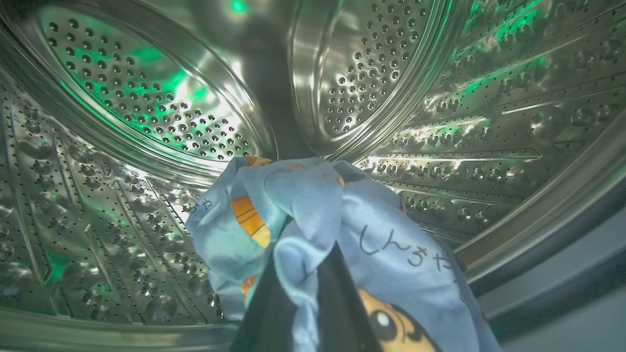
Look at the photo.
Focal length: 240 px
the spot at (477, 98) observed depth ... 0.24 metres
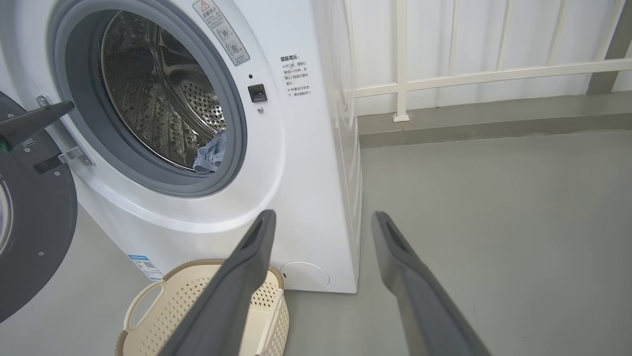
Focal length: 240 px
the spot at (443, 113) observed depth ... 1.06 metres
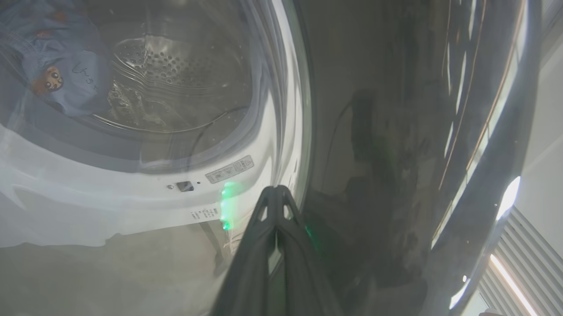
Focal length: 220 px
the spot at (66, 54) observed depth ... 0.24 metres
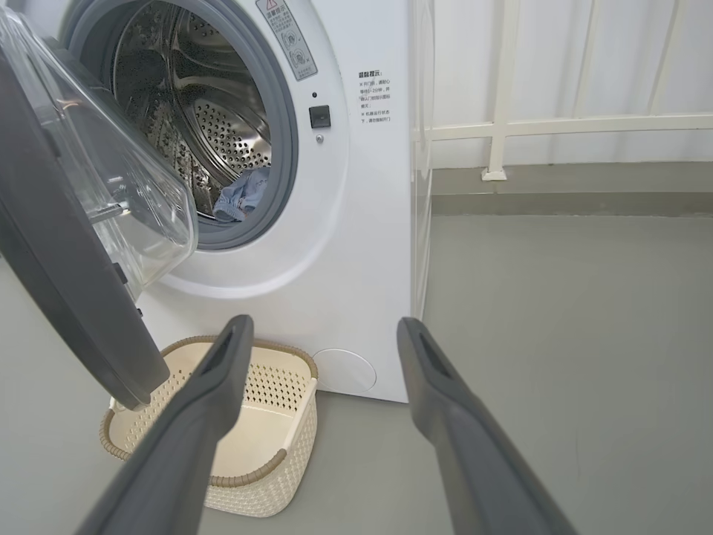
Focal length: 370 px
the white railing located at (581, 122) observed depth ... 1.03 metres
